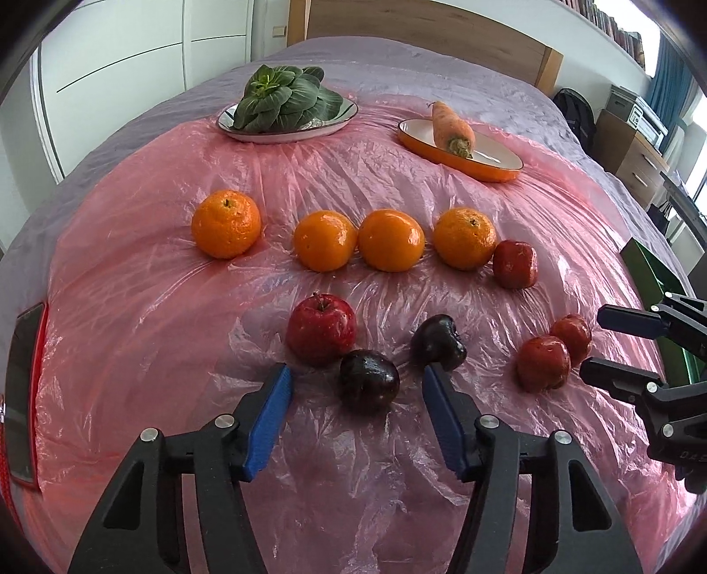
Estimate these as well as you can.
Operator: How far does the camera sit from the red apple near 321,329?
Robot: about 4.6 in
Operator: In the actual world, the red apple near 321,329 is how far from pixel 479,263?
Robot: about 4.4 in
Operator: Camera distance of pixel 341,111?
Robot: about 11.5 in
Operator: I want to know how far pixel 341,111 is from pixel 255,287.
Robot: about 11.1 in
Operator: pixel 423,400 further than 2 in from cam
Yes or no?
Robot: yes
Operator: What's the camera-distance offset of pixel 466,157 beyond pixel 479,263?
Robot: about 3.1 in
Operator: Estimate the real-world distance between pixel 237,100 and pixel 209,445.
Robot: about 19.1 in
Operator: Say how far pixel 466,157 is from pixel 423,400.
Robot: about 9.8 in
